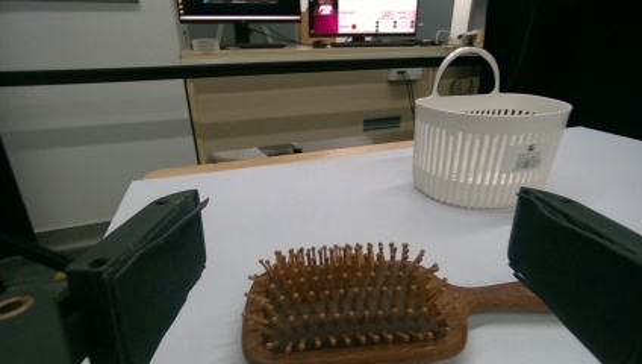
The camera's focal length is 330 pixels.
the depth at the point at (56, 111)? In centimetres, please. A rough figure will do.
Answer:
120 centimetres from the camera.
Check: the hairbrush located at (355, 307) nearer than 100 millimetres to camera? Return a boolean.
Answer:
false
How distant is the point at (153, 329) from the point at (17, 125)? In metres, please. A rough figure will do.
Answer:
They're about 1.56 metres apart.
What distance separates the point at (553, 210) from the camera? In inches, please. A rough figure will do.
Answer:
Around 3 inches.
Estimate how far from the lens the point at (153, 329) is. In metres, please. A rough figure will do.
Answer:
Roughly 0.07 metres from the viewpoint.
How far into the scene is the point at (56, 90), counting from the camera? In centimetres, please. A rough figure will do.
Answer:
Maybe 117 centimetres.
